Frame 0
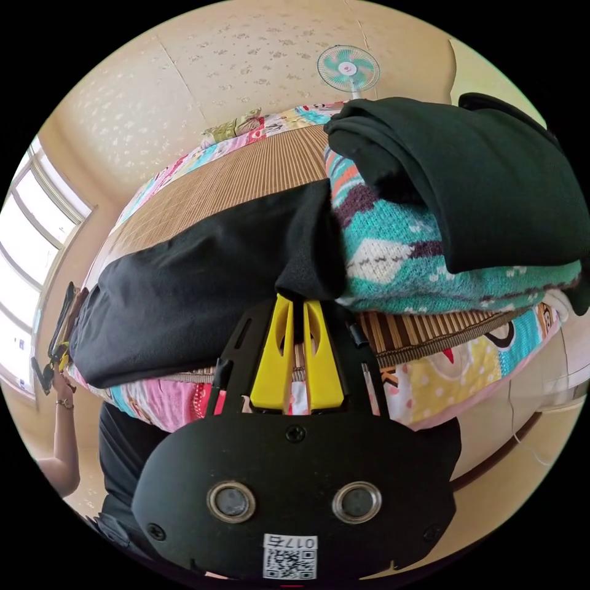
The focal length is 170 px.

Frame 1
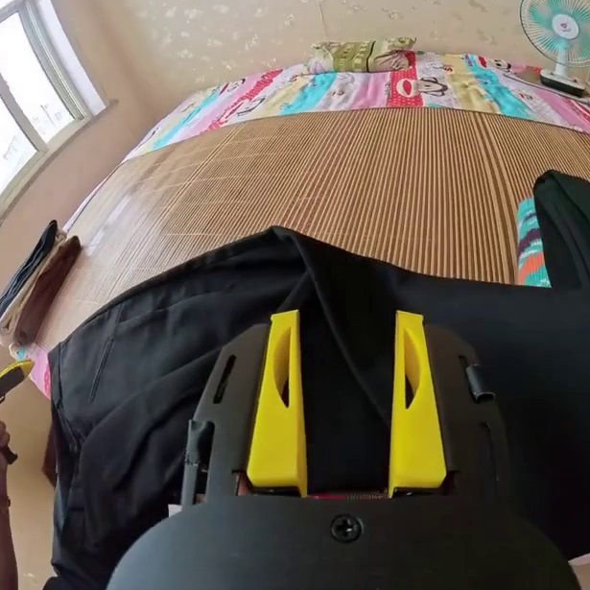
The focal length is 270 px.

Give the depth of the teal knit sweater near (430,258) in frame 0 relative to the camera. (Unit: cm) 7.9 cm
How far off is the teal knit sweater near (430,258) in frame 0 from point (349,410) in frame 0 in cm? 9.0 cm
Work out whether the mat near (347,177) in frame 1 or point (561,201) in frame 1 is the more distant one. the mat near (347,177) in frame 1
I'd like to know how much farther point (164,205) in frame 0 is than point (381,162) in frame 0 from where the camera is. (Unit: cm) 36.4 cm
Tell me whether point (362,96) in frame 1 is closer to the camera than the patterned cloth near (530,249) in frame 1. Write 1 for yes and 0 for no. 0
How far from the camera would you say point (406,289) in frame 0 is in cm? 9.1 cm
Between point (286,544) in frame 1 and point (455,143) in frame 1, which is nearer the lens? point (286,544) in frame 1
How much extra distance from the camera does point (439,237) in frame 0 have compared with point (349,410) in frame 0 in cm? 2.3 cm
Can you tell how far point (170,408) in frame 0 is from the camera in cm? 14.5 cm
